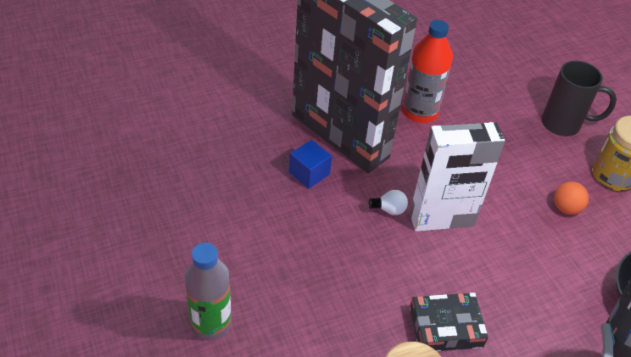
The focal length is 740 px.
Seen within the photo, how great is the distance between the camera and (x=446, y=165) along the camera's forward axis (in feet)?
3.318

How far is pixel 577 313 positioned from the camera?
104.0cm

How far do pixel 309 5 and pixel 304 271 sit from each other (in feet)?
1.260

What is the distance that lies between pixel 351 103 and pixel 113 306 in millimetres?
451

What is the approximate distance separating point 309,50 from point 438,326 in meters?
0.454

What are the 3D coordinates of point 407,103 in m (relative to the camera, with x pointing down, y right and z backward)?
(-0.127, 0.157, -1.263)

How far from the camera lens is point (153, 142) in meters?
1.208

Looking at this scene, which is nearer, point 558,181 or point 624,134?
point 624,134

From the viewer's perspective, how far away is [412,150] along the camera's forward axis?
4.035 ft

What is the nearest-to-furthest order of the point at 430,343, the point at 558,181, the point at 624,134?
the point at 430,343 → the point at 624,134 → the point at 558,181

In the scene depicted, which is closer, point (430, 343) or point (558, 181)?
point (430, 343)

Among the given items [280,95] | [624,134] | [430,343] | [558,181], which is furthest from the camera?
[280,95]

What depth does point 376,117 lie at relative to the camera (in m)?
1.097

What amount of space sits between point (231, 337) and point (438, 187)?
351 millimetres

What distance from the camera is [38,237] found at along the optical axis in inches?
42.17

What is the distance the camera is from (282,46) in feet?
4.554

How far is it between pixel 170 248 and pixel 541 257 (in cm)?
54.6

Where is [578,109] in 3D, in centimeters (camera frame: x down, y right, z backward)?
(-11.4, 43.7, -122.7)

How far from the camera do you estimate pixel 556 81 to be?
1.231m

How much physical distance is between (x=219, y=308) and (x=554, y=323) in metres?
0.464

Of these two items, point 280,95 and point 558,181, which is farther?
point 280,95

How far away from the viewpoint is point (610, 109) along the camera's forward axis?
124.0cm

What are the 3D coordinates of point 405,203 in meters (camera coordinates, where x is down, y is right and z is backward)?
(0.037, 0.136, -1.117)
